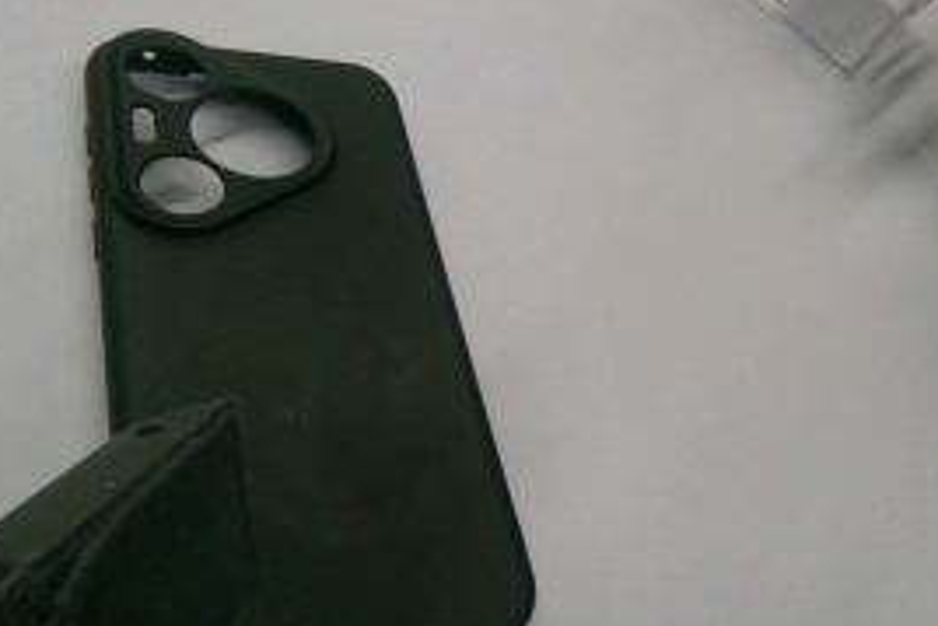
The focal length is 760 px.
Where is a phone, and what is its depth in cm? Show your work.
Location: (295, 375)
Edge pixels: (108, 395), (453, 301)
Span in the image = √((453 - 108)² + (395 - 301)²) = 358 px
Actual span ≈ 7.8 cm
Depth = focal length · actual span / span in the image = 760 · 7.8 / 358 = 16.6 cm
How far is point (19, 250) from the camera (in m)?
0.164
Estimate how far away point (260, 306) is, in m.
0.167
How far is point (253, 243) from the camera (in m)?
0.174
